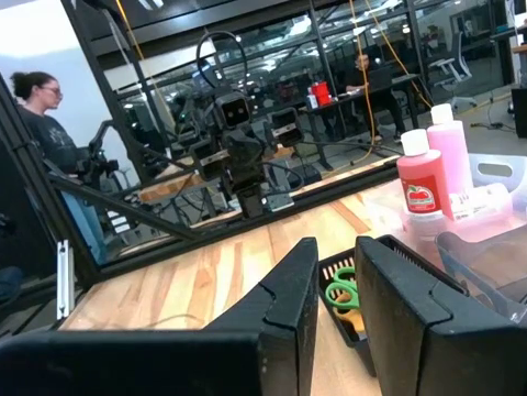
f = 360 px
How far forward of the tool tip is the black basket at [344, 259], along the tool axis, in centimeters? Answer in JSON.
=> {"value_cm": 28}
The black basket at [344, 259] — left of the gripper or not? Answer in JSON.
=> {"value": false}
